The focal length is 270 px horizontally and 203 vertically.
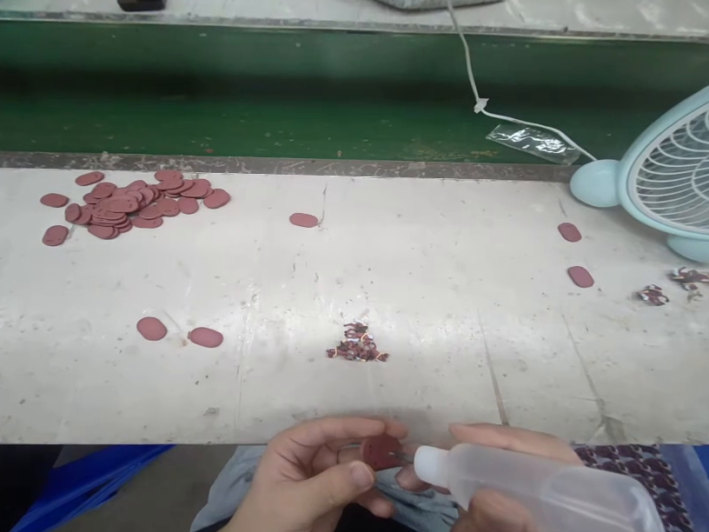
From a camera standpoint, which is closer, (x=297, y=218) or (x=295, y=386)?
(x=295, y=386)

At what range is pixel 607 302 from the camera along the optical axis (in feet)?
1.120

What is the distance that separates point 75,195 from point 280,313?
329 mm

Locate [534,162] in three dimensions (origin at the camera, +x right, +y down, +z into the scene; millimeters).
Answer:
(252, -191, 433)

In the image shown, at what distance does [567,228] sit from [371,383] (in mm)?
354

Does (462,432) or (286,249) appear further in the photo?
(286,249)

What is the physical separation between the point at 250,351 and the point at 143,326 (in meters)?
0.121

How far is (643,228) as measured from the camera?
39.9cm

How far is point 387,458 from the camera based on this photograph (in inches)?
6.37

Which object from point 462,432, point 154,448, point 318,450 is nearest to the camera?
point 462,432

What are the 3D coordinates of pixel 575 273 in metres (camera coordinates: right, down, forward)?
(0.258, 0.014, 0.350)

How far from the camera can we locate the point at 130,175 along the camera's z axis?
13.49 inches

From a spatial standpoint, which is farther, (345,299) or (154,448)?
(154,448)

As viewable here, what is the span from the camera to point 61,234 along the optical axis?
0.989 ft

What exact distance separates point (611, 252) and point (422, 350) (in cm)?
29.8

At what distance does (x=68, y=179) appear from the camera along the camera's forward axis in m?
0.332

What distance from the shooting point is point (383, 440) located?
0.168m

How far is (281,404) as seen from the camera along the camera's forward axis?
0.244m

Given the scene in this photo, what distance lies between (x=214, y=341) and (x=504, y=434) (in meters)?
0.255

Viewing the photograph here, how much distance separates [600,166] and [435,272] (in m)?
0.256

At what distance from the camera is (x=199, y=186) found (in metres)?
0.339

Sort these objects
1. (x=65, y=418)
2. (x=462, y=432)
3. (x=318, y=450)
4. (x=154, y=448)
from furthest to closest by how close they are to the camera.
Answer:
(x=154, y=448) > (x=65, y=418) > (x=318, y=450) > (x=462, y=432)

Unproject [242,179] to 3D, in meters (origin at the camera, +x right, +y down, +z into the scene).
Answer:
(-0.147, -0.148, 0.356)
